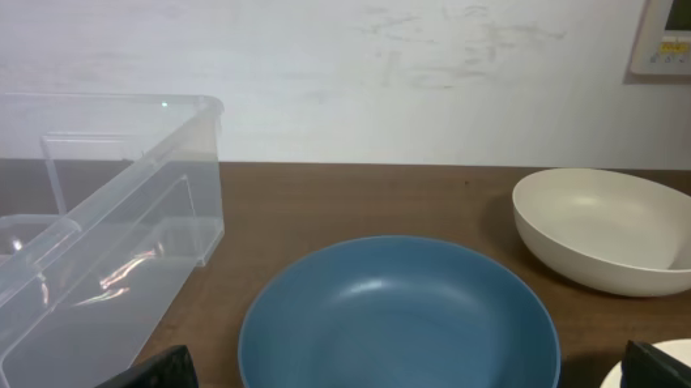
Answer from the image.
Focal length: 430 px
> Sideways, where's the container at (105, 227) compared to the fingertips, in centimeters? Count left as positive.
+17
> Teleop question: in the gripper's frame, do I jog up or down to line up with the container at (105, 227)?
down
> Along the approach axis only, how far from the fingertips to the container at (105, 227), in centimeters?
15
